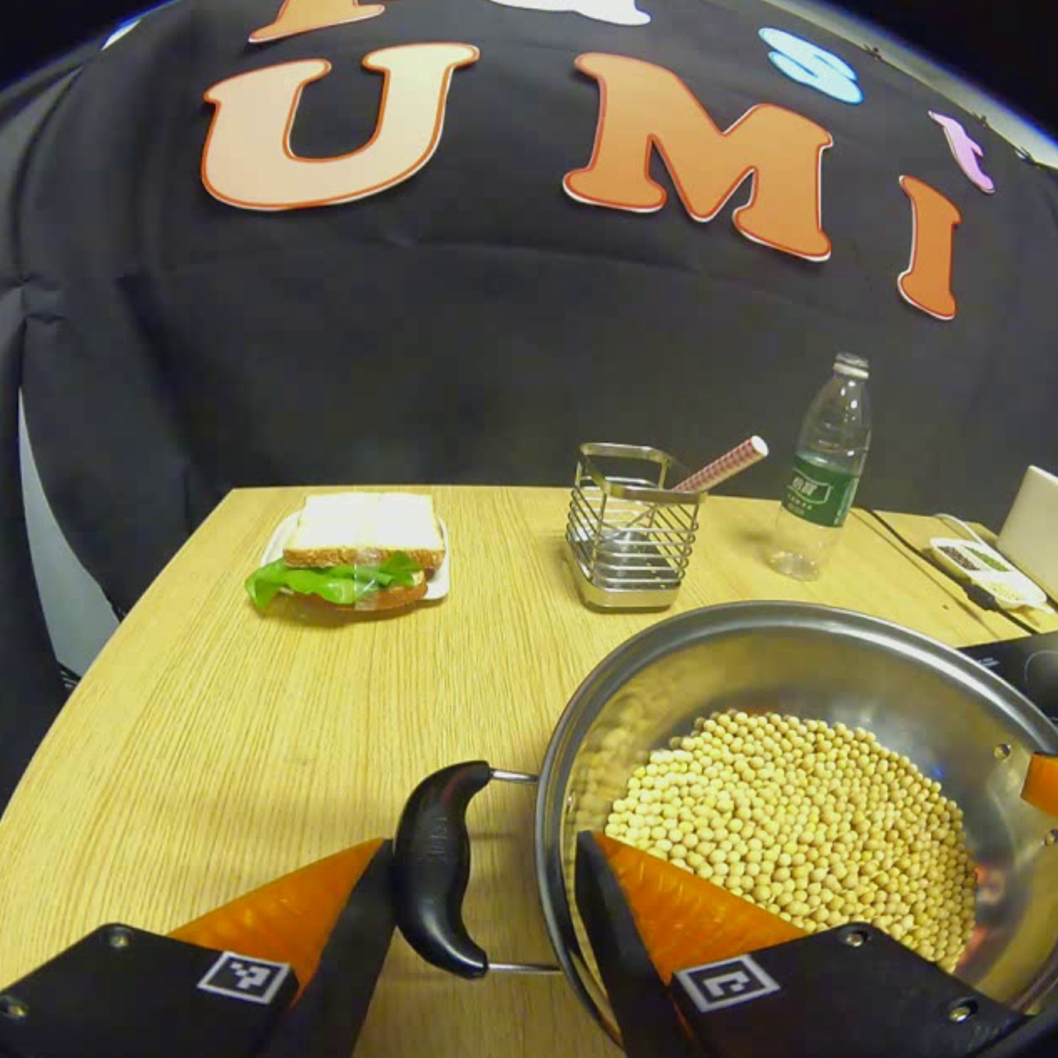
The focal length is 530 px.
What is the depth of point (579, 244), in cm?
47.4
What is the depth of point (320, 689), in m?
0.281
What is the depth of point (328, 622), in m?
0.338
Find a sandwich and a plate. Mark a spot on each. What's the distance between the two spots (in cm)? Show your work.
Sandwich: at (361, 557), depth ≈ 33.5 cm
Plate: at (437, 595), depth ≈ 36.3 cm
Difference in the image plane ≈ 5.4 cm
Depth difference = 36.3 − 33.5 = 2.8 cm
Distance = √(difference in the image plane² + depth difference²) = √(5.4² + 2.8²) = 6.1 cm
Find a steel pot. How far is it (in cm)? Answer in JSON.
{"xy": [793, 657], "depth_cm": 24.6}
